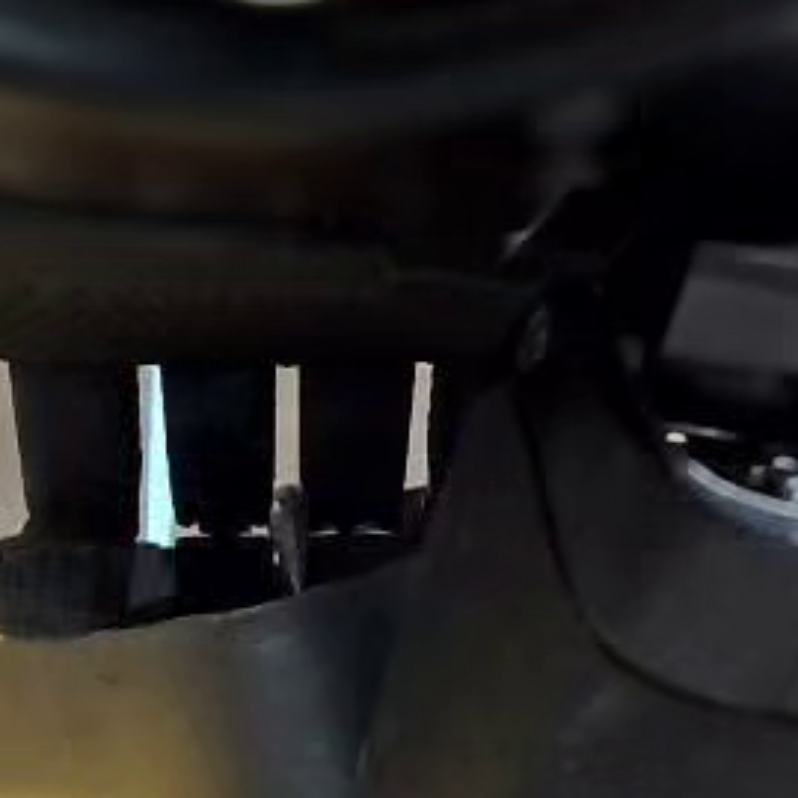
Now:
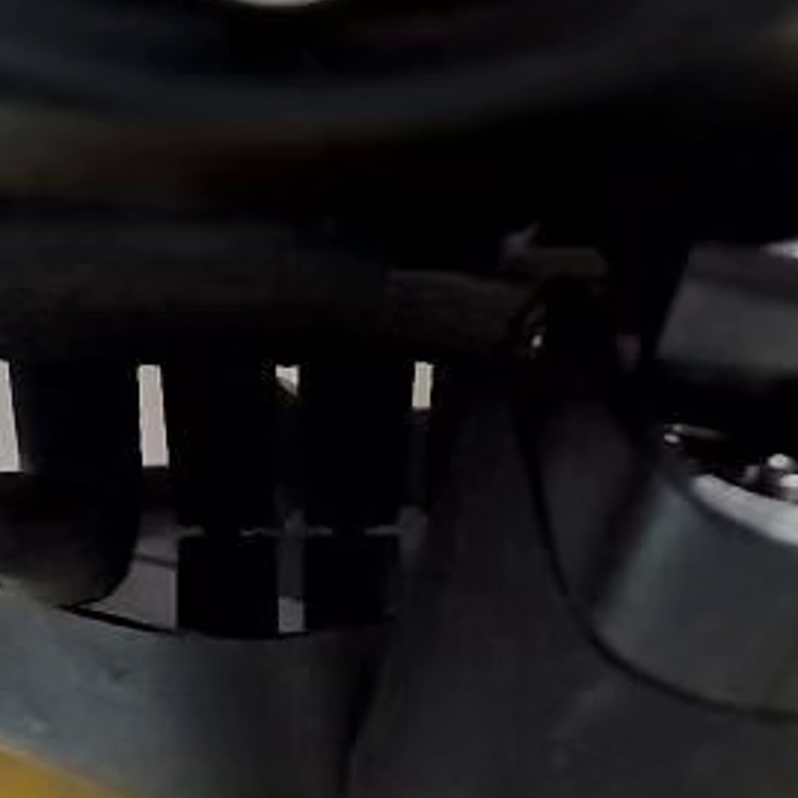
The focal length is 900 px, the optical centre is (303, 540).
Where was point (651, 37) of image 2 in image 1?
on the gripper
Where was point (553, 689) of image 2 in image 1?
on the gripper
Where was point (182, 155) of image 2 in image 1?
on the gripper
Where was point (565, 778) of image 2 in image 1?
on the gripper
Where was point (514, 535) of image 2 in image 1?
on the gripper
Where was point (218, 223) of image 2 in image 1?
on the gripper
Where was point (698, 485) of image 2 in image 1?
on the gripper
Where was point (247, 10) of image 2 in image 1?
on the gripper
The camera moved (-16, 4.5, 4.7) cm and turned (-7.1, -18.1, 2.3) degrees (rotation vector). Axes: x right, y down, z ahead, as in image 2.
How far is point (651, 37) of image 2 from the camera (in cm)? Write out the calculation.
Same point in image 1: it moves with the camera, so can't triangulate
Depth by eye ≈ 4.7 cm
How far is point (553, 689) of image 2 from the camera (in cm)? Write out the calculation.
Same point in image 1: it moves with the camera, so can't triangulate
Depth by eye ≈ 6.0 cm
